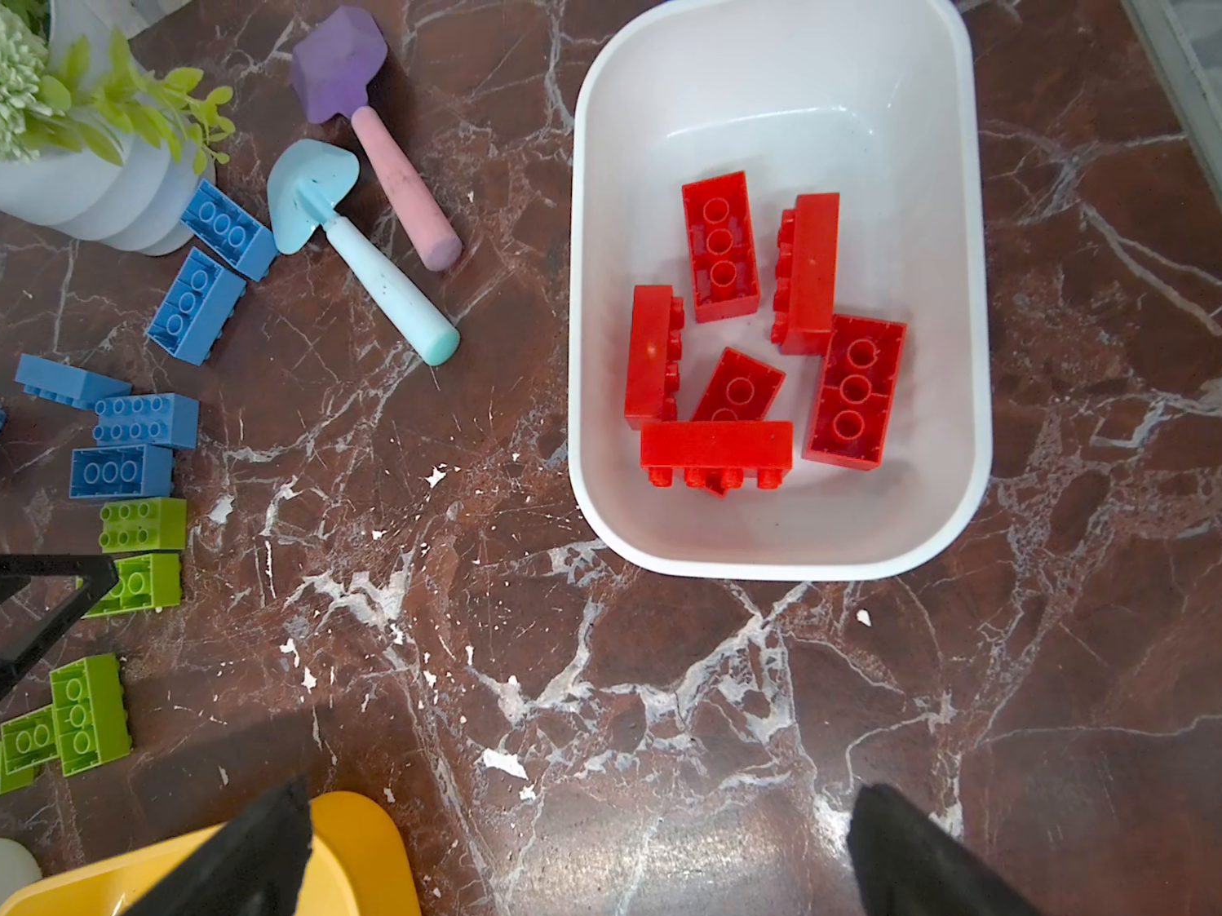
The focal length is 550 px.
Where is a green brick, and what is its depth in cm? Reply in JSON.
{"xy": [89, 695], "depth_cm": 35.8}
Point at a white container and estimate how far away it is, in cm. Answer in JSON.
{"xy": [807, 93], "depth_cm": 28.3}
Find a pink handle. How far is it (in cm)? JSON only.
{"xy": [431, 232], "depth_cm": 32.2}
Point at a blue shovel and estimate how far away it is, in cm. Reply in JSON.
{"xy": [312, 178], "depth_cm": 34.1}
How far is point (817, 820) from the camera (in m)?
0.265
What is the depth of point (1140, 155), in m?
0.259
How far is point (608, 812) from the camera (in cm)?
29.0
